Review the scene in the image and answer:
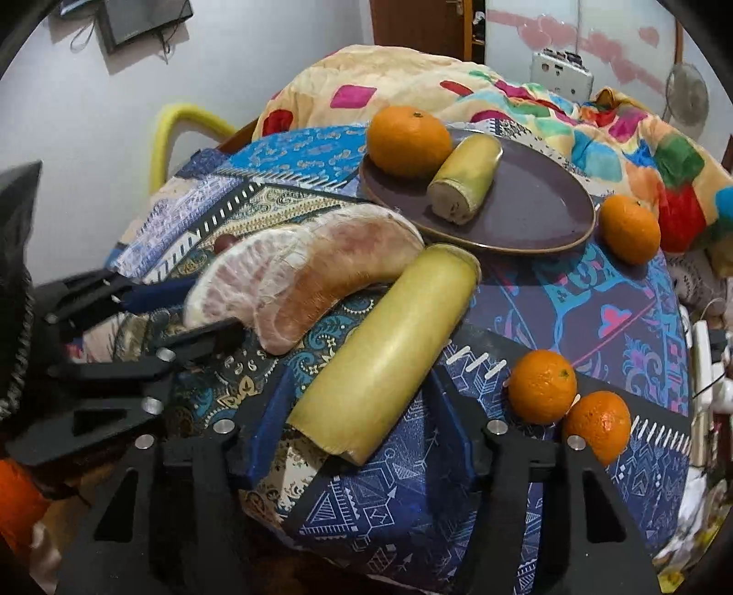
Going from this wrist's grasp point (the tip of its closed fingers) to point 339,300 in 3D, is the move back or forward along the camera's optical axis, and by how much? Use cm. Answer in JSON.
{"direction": "forward", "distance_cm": 1.9}

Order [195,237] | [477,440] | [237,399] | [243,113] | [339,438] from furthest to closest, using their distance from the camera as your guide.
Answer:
[243,113] > [195,237] > [237,399] > [339,438] > [477,440]

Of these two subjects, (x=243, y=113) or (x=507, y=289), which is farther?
(x=243, y=113)

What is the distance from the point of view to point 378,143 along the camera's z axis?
0.183m

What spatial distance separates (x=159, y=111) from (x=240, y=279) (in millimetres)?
1235

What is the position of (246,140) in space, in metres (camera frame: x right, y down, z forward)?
(-0.294, -0.430, 0.616)

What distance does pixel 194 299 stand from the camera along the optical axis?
0.140 metres

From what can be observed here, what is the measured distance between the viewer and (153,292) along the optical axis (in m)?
0.133

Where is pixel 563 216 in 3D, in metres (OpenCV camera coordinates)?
(0.156, -0.066, 0.166)

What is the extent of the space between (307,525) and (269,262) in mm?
132

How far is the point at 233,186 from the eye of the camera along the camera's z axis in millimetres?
256

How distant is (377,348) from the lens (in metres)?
0.104

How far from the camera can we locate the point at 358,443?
90 mm

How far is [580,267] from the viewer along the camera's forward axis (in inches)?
5.98

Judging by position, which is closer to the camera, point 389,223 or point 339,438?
point 339,438

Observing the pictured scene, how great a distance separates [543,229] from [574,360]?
0.312 feet

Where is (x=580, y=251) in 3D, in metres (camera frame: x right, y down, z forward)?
(0.164, -0.039, 0.159)

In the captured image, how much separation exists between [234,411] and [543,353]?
145mm

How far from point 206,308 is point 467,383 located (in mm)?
138

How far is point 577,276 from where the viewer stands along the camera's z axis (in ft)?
0.488

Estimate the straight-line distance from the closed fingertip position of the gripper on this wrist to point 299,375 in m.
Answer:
0.030

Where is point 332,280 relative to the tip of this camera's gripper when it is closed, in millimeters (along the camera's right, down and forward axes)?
(-14, -48, 9)

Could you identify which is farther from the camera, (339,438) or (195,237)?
(195,237)

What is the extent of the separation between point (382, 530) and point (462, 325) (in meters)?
0.104

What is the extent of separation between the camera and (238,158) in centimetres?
30.3

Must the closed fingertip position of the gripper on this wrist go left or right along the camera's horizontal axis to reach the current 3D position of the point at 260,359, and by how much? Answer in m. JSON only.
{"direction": "left", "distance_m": 0.051}

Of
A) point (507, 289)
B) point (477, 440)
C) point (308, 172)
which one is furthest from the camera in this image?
point (308, 172)
